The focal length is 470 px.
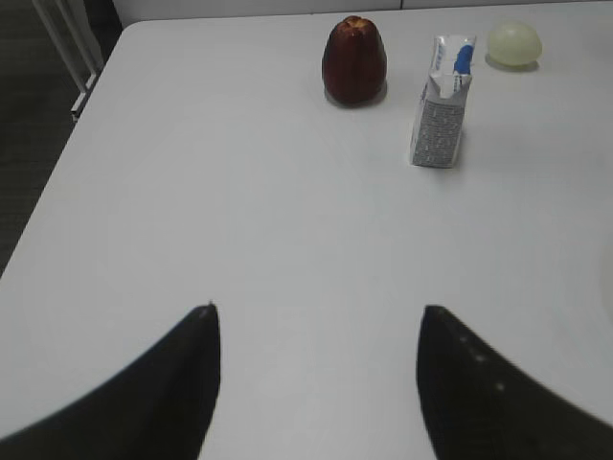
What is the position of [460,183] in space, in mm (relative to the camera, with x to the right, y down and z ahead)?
(142, -31, 445)

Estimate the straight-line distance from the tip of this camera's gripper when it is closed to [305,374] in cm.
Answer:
22.1

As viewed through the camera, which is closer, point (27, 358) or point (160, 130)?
point (27, 358)

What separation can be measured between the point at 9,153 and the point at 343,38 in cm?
150.0

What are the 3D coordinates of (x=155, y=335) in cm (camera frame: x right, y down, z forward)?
(-11.2, 8.7, 34.5)

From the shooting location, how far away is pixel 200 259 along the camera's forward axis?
1.271 feet

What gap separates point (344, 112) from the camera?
51.2 centimetres

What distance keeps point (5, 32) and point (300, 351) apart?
2338 millimetres

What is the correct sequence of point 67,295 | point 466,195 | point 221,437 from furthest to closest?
point 466,195, point 67,295, point 221,437

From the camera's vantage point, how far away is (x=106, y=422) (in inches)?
2.75

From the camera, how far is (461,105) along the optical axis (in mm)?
397

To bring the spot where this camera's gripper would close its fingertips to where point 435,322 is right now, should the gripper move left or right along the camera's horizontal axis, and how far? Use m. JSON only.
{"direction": "right", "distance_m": 0.026}

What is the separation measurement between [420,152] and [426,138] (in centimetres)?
1.9

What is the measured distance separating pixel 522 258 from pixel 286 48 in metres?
0.38

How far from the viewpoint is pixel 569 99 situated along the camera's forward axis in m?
0.53

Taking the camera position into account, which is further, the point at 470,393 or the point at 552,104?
the point at 552,104

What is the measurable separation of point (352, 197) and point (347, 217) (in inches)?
0.95

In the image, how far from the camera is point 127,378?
3.29 inches

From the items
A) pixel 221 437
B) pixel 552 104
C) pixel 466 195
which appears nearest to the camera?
pixel 221 437

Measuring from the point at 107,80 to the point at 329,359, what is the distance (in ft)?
1.36

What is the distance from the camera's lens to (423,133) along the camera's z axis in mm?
422

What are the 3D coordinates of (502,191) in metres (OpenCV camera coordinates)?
(0.179, -0.024, 0.439)

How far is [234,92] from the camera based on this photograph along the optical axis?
0.53 metres

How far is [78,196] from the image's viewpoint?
43.0 cm

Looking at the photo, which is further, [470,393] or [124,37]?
[124,37]

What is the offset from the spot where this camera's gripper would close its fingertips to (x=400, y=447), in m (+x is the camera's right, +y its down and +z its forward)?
(0.055, 0.113, 0.179)

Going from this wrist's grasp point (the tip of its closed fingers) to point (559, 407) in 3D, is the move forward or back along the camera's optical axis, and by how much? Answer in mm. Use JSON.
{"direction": "back", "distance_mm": 46}
